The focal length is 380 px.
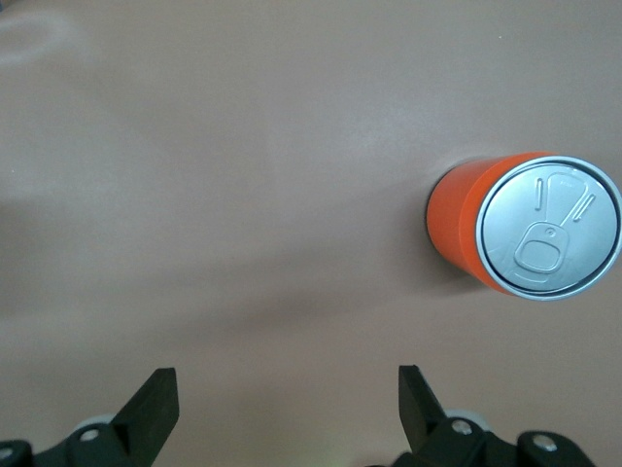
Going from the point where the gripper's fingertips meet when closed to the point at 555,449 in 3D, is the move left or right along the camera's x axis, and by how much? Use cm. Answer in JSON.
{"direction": "right", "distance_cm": 7.5}

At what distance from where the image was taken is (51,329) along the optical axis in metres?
0.71

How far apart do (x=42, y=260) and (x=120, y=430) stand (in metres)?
0.72

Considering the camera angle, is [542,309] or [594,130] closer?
[594,130]

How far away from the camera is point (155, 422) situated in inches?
5.11

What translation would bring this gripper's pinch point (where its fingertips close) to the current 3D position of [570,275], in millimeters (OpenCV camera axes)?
(308, -13, 265)

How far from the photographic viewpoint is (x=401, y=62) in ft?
1.96

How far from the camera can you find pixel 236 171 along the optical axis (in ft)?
2.10

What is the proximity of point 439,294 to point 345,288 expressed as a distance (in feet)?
0.53

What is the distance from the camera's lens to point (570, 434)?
2.189 feet

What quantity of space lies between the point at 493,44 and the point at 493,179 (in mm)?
292

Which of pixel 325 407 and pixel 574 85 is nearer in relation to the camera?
pixel 574 85

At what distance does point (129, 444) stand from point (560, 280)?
466mm

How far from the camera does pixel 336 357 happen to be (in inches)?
26.65

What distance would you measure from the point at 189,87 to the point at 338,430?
2.185ft

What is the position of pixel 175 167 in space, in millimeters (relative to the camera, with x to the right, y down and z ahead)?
(-237, -116, 646)

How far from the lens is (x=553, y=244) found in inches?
16.66

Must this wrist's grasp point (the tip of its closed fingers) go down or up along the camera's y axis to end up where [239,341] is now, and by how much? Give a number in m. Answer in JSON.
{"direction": "down", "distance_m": 0.133}

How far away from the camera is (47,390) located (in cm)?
72.6

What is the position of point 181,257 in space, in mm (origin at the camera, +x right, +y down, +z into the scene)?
(-235, 40, 669)

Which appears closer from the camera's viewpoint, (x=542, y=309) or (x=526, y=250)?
(x=526, y=250)

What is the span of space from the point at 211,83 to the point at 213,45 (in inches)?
2.36

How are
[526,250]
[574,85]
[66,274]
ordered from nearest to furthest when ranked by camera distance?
1. [526,250]
2. [574,85]
3. [66,274]

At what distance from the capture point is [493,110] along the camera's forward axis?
0.60m

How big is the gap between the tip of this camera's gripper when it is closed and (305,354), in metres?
0.54

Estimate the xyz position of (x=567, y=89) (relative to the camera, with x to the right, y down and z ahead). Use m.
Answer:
(0.398, -0.229, 0.585)

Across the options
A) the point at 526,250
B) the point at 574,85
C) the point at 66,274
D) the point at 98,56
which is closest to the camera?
the point at 526,250
